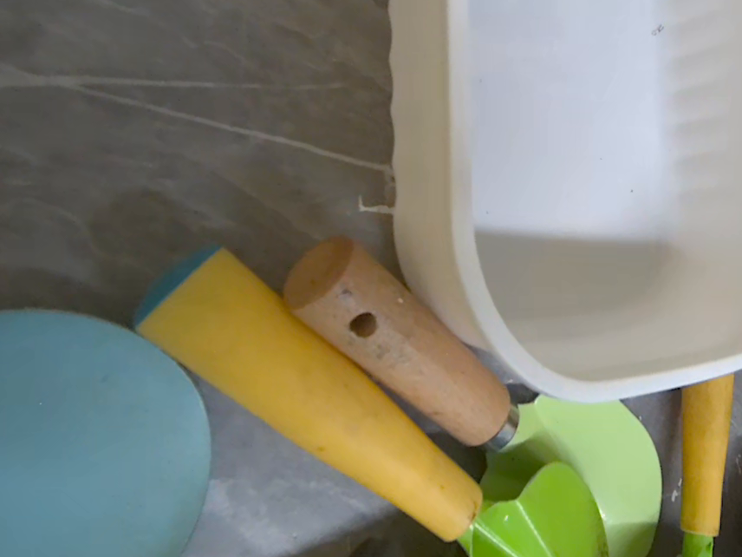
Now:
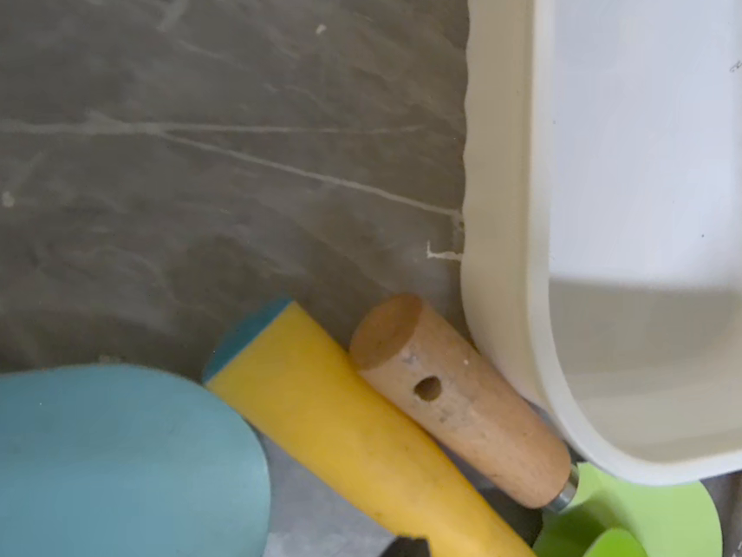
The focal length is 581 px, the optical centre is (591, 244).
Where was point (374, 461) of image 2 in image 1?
[313, 397]
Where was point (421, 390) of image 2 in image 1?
[356, 327]
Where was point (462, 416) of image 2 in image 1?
[399, 353]
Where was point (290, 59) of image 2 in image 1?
[208, 15]
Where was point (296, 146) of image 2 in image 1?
[218, 101]
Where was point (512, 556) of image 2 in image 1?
[455, 485]
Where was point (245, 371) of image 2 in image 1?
[177, 312]
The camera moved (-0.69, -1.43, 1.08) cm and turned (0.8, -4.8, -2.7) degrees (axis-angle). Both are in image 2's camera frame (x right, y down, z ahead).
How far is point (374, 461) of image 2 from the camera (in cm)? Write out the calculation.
Same point in image 1: (313, 397)
Lens distortion: small, but non-square pixels can throw off triangulation
Depth ~ 14.2 cm
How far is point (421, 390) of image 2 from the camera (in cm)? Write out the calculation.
Same point in image 1: (356, 327)
Lens distortion: small, but non-square pixels can throw off triangulation
Depth ~ 14.6 cm
